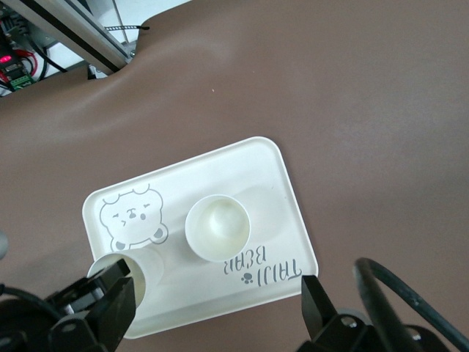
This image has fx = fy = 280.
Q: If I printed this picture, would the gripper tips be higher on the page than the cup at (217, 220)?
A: no
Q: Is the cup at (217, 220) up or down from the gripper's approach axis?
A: down
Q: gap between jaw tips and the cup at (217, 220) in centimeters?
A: 24.1 cm
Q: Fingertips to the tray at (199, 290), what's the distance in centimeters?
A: 26.4 cm
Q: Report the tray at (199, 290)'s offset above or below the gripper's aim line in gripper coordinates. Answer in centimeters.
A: down: 12.8 cm
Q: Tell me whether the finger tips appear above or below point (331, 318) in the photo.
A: above
